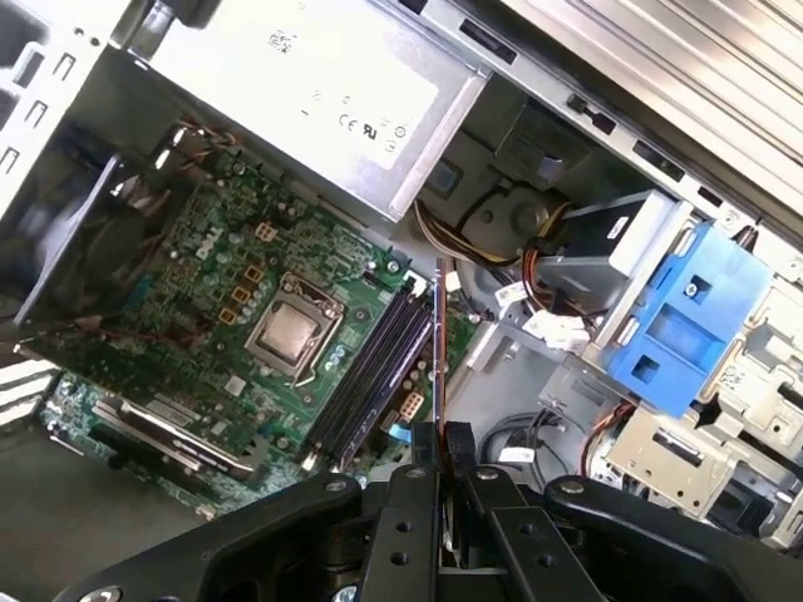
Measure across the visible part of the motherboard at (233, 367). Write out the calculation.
Actual span ≈ 24.1 cm
Edge pixels: (163, 485), (328, 211)
Span in the image = sqrt((328 - 163)^2 + (485 - 211)^2) = 320 px
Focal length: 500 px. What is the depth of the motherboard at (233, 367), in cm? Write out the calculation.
Distance = focal length * actual span / span in the image = 500 * 24.1 / 320 = 37.7 cm
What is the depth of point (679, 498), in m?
0.240
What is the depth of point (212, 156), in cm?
35.2
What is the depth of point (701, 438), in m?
0.239
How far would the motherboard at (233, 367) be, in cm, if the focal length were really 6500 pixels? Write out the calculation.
Distance = focal length * actual span / span in the image = 6500 * 24.1 / 320 = 489.5 cm
